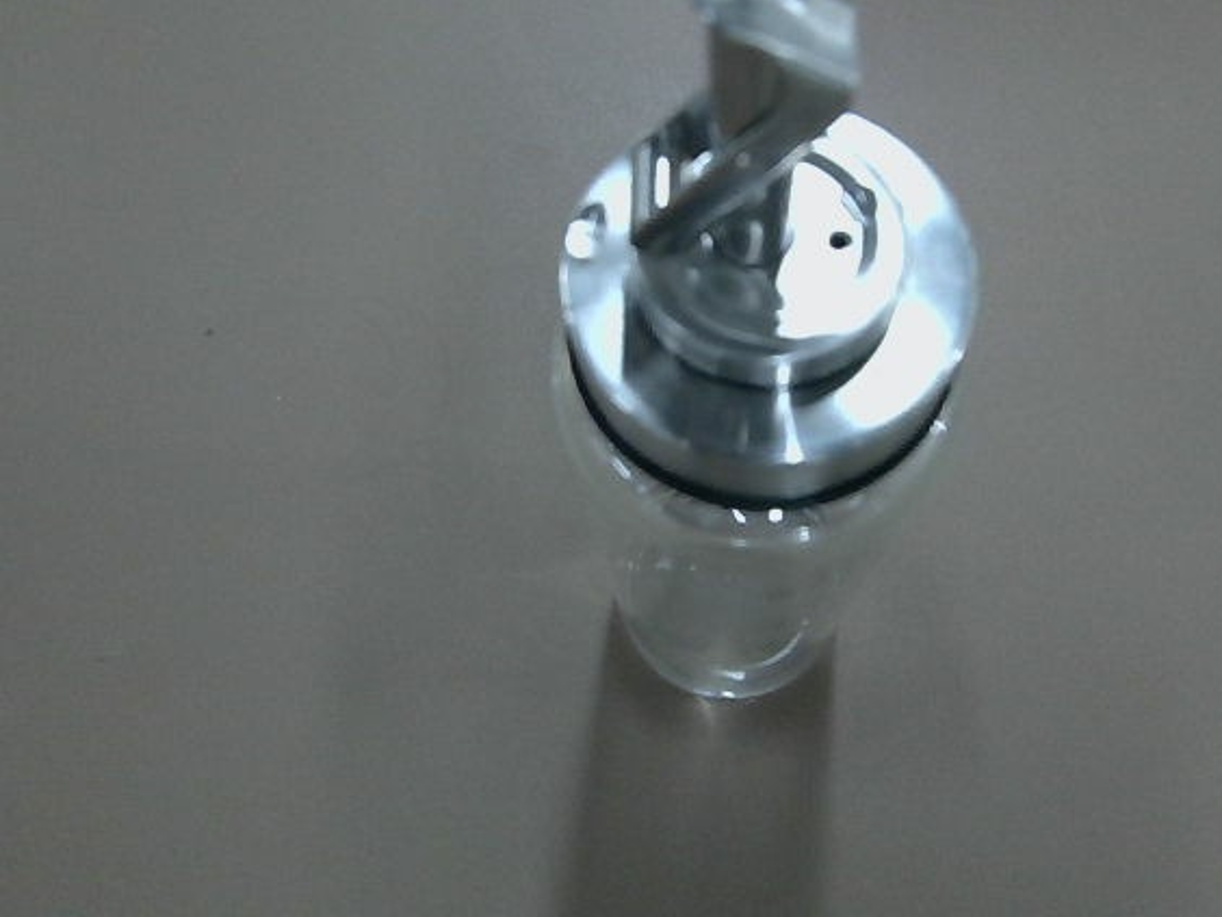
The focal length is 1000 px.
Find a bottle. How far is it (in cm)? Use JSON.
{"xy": [768, 265], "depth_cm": 11.3}
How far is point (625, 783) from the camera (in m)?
0.25
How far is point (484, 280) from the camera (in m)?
0.31
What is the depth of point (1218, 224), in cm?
31.9
